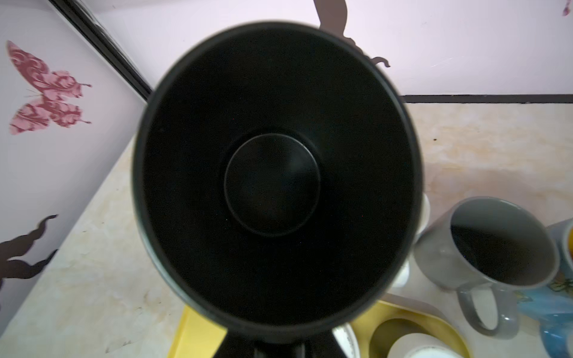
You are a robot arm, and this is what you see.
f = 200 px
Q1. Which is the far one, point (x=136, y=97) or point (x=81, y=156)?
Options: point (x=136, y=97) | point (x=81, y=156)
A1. point (x=136, y=97)

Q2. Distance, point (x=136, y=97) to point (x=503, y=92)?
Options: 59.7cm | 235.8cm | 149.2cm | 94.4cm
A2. 94.4cm

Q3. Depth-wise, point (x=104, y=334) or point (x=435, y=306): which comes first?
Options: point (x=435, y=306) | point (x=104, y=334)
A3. point (x=435, y=306)

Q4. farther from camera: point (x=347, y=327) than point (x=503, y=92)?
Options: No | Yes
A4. No

